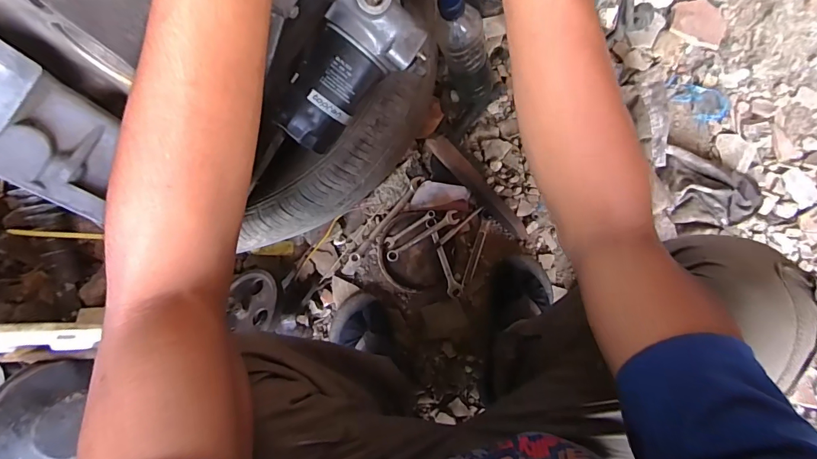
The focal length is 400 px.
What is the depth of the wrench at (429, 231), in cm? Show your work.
Edge pixels: (386, 255), (457, 212)
Real span across the line of sight ≈ 14.4 cm
Apparent span = √((457 − 386)² + (255 − 212)²) = 83 px
Depth = focal length × real span / apparent span = 400 × 14.4 / 83 = 69.4 cm
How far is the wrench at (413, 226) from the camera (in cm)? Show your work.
Edge pixels: (387, 244), (433, 210)
Real span across the line of sight ≈ 9.9 cm
Apparent span = √((433 − 387)² + (244 − 210)²) = 57 px
Depth = focal length × real span / apparent span = 400 × 9.9 / 57 = 69.5 cm
